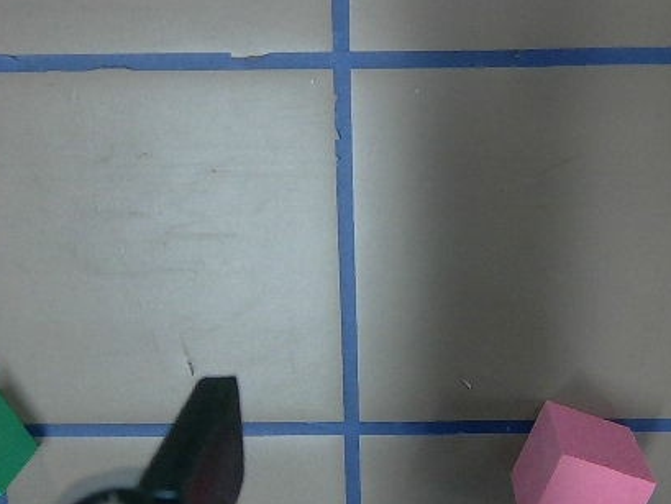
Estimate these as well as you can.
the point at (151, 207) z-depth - 18.5 inches
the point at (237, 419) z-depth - 5.8 inches
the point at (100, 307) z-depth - 19.4 inches
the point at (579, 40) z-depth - 16.3 inches
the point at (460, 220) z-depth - 17.8 inches
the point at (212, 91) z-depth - 17.4 inches
